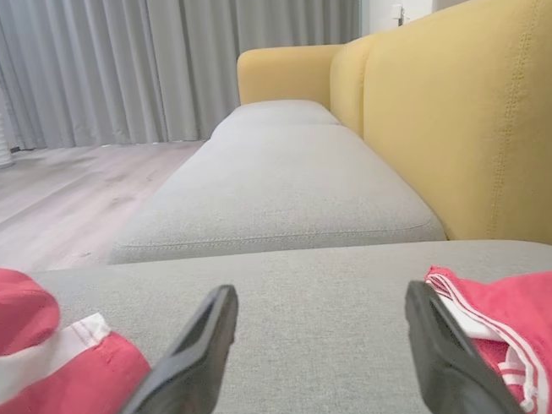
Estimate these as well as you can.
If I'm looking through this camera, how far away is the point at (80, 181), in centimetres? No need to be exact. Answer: 259
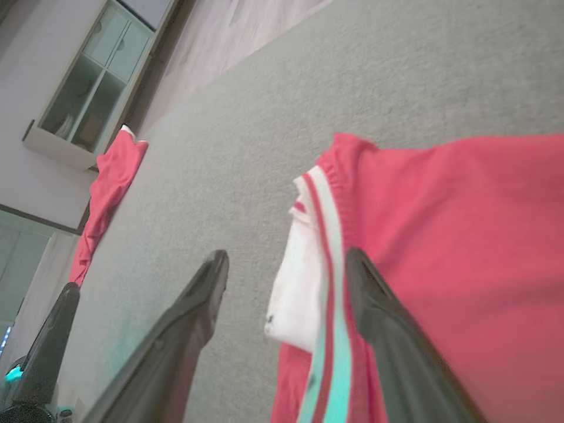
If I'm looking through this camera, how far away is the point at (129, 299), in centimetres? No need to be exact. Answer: 31
